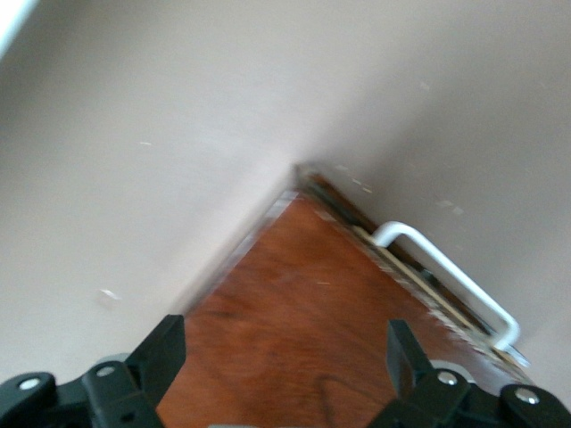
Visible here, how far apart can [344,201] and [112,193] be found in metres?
0.31

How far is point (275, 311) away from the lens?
0.856ft

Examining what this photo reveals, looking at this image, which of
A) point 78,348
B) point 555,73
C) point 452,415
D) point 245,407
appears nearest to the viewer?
point 452,415

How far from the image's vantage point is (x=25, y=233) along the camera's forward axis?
0.47 metres

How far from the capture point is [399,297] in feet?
0.85

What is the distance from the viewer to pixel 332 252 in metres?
0.25

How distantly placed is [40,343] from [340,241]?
0.51 metres

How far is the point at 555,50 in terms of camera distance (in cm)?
40.5

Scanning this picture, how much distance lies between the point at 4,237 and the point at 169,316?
0.47 meters

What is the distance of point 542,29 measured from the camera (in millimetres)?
400

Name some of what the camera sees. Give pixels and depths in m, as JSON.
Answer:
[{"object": "handle", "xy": [454, 271], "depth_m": 0.360}]

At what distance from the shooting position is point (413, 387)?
11.2cm

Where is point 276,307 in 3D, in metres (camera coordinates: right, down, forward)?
(-0.009, 0.067, 0.260)

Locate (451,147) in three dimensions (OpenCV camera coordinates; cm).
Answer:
(20.6, -8.9, 43.4)

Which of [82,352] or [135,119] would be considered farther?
[82,352]

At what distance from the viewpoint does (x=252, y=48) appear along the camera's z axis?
41.2cm

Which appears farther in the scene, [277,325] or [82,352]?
[82,352]

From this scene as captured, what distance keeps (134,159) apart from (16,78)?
0.17 metres
